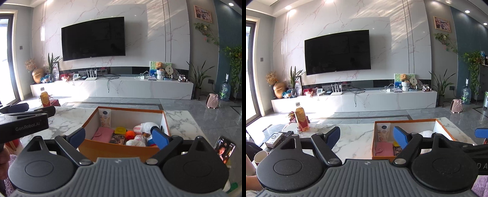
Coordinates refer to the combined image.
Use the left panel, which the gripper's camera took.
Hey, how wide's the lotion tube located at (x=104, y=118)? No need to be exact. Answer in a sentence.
I'd say 51 mm.

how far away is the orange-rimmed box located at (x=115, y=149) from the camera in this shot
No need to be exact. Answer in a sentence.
It's 303 mm away.

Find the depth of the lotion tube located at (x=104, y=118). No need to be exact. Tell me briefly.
Looks like 500 mm.

